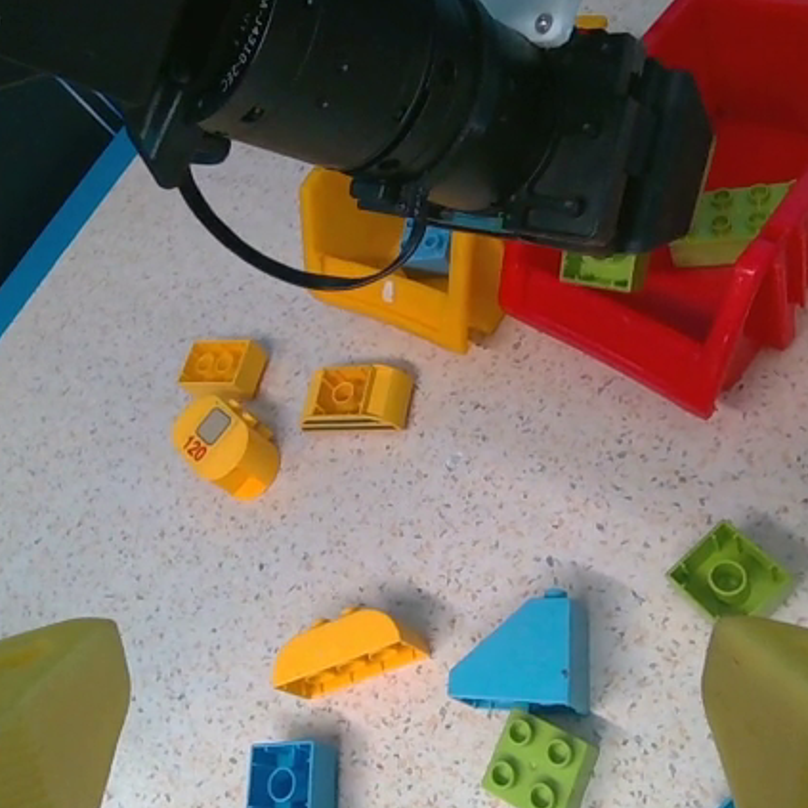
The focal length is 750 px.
Relative to the green square, is the camera's pointing error a leftward one?
yes
Is the statement 'the blue slope is to the right of the gripper, as the camera sees it' false or true?
true
